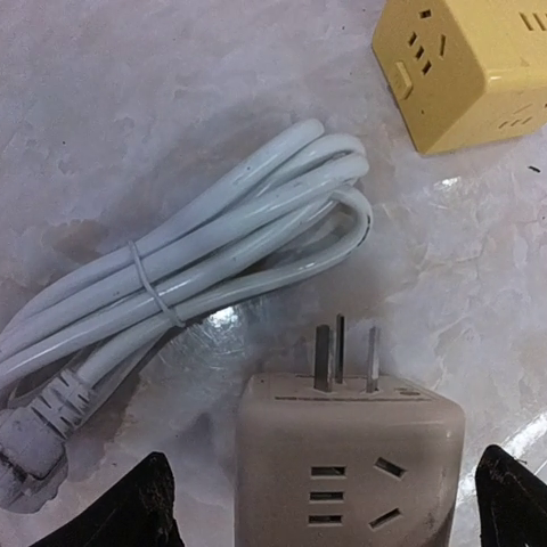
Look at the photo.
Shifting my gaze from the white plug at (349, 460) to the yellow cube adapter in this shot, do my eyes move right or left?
right

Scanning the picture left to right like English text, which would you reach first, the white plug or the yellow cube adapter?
the white plug

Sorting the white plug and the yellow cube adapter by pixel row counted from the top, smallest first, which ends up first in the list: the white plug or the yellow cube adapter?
the yellow cube adapter

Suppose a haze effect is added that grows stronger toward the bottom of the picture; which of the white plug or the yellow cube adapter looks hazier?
the white plug

